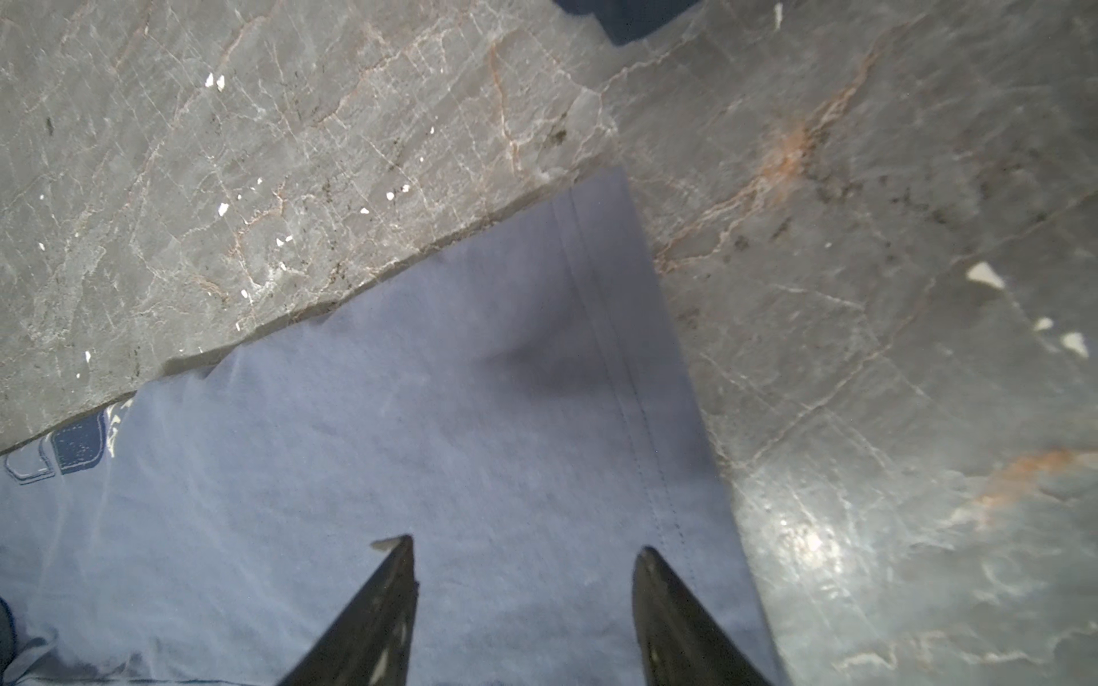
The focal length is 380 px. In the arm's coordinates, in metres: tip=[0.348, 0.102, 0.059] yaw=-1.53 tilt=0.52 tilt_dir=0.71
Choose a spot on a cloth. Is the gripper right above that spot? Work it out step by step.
Cloth: pixel (474, 413)
Where the gripper would land: (565, 483)
Offset right in the picture ≈ -0.036 m
Offset up in the picture ≈ 0.021 m
Picture right, in the arm's axes = (cos(yaw), sin(yaw)) = (cos(-1.53), sin(-1.53)) = (0.041, -0.999)
Picture up, in the arm's axes = (-sin(yaw), cos(yaw)) = (0.999, 0.041)
Move = offset right * picture right + offset up * picture up = -0.036 * (0.041, -0.999) + 0.021 * (0.999, 0.041) = (0.020, 0.037) m
Target = tip + move = (0.348, 0.102) + (0.020, 0.037) = (0.368, 0.139) m
Length of the move = sqrt(0.020^2 + 0.037^2) = 0.042 m
Lined up (within 0.02 m)? 0.042 >= 0.02, so no
